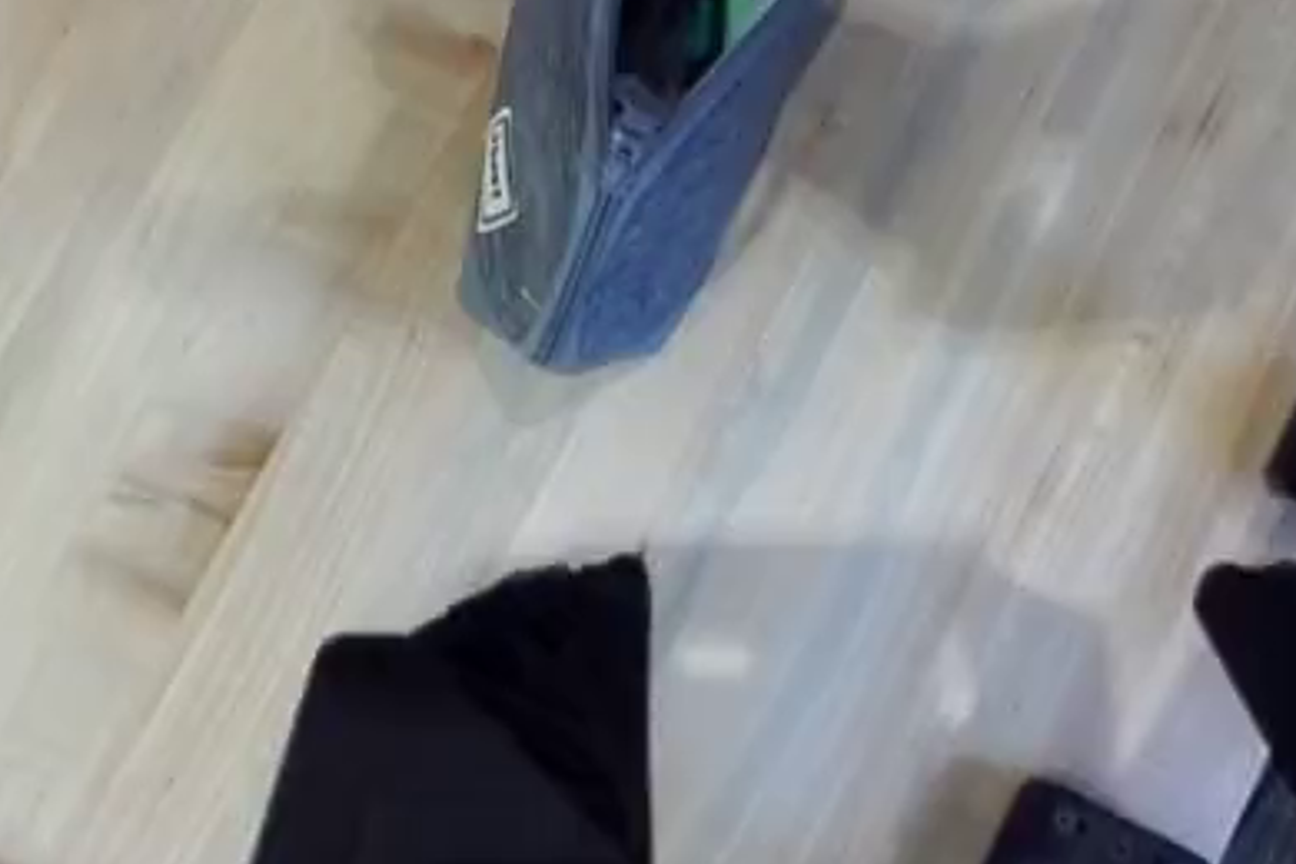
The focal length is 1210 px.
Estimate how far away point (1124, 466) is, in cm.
42.8
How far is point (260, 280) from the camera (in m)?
0.440
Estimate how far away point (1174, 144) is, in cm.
44.2
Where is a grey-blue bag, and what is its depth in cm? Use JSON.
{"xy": [619, 171], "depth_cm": 35.0}
